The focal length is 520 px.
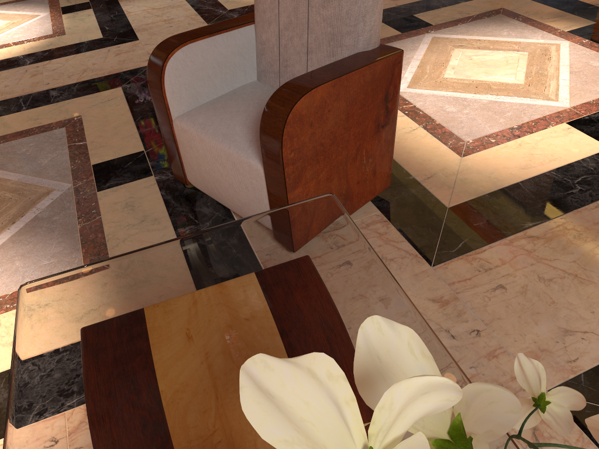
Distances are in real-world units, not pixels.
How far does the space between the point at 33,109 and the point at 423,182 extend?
2.20 metres

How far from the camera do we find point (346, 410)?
268 millimetres

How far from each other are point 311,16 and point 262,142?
508mm

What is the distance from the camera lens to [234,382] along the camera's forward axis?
87 centimetres

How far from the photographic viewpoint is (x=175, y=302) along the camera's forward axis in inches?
40.0

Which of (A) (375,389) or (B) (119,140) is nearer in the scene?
(A) (375,389)

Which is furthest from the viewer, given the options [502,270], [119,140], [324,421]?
[119,140]

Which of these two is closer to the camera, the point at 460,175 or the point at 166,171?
the point at 460,175

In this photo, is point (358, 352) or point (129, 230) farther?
point (129, 230)

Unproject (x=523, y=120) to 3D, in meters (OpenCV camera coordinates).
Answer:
(1.02, -0.38, 2.37)

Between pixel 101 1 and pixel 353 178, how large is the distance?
146 inches

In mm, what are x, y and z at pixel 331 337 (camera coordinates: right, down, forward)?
(58, 237, 920)

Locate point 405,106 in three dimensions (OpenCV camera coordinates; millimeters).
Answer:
(526, -484, 2566)

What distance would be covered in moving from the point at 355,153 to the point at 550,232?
73 cm

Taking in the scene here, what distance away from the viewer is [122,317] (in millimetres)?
998

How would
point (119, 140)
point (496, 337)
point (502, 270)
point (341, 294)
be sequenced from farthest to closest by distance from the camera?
point (119, 140)
point (502, 270)
point (496, 337)
point (341, 294)

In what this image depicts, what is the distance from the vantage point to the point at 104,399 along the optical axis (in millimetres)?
861

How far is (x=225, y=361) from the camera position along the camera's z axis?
35.4 inches

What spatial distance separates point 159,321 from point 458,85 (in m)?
2.20

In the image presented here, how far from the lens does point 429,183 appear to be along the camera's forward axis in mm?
2058

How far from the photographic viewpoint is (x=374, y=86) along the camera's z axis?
166cm

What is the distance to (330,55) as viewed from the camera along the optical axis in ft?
5.71

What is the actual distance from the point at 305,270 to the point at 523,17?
3.02 m
